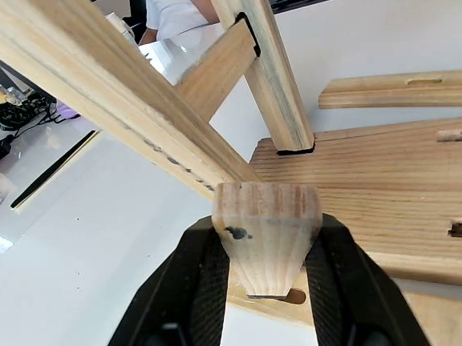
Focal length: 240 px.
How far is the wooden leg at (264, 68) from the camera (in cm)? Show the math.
True span ~ 3.5 cm
Edges: (245, 77), (287, 58)
Span in pixels = sqrt((287 - 245)**2 + (77 - 58)**2) = 46 px
Depth = focal length * true span / span in pixels = 240 * 3.5 / 46 = 18.3 cm
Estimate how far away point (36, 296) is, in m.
0.277
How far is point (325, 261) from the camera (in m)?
0.067
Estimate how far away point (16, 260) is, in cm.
33.8
